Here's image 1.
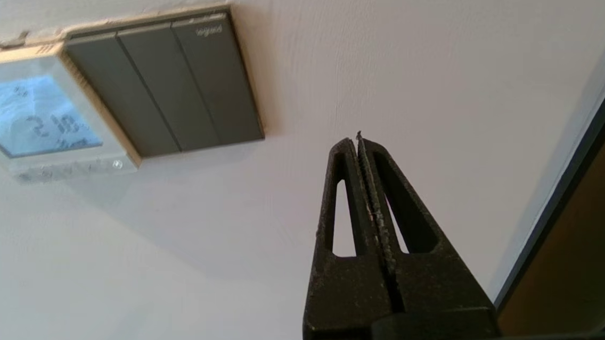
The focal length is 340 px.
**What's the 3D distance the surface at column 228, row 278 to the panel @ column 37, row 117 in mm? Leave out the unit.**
212

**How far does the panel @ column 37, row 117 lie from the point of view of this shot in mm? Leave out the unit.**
200

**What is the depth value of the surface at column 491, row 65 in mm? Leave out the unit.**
201

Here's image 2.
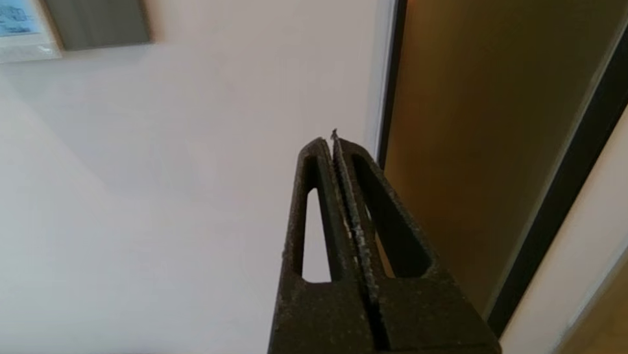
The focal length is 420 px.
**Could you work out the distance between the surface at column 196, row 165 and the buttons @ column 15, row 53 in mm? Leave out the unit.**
204

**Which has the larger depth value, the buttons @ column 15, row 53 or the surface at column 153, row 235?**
surface at column 153, row 235

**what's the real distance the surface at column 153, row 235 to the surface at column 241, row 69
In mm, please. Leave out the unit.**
252

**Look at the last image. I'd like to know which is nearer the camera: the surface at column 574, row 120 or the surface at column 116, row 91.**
surface at column 116, row 91

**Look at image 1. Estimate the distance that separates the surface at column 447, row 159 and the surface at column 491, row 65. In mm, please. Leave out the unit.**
73

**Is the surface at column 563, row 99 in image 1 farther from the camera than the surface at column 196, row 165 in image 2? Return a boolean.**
False

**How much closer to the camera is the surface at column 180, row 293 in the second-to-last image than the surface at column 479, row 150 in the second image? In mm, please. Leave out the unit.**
155

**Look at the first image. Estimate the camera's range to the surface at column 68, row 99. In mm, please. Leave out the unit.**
192

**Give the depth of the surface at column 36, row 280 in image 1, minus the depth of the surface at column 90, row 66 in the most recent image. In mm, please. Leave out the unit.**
-52

